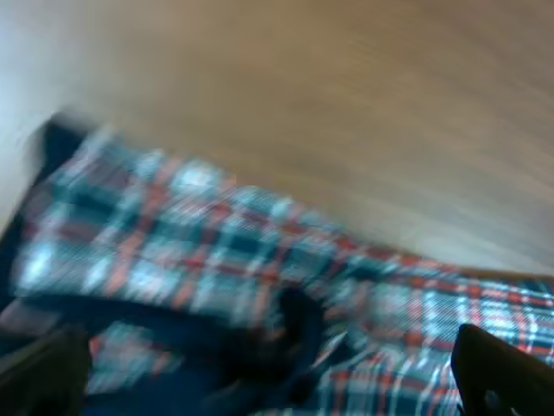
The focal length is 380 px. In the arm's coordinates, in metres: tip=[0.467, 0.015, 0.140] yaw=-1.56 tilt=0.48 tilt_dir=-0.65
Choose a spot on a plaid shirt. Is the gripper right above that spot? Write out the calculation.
Plaid shirt: at (227, 261)
Spot straight below the gripper: (200, 243)
Offset right in the picture ≈ 0.018 m
Offset up in the picture ≈ -0.012 m
Picture right, in the arm's axes = (cos(yaw), sin(yaw)) = (cos(-1.56), sin(-1.56)) = (0.011, -1.000)
Picture up, in the arm's axes = (-sin(yaw), cos(yaw)) = (1.000, 0.011)
Move = offset right · picture right + offset up · picture up = 0.018 · (0.011, -1.000) + (-0.012) · (1.000, 0.011) = (-0.012, -0.018) m
Target = tip + move = (0.467, 0.015) + (-0.012, -0.018) = (0.455, -0.003) m
Length of the move = √((-0.012)² + (-0.018)²) = 0.022 m
Lined up (within 0.02 m)? 0.022 ≥ 0.02, so no
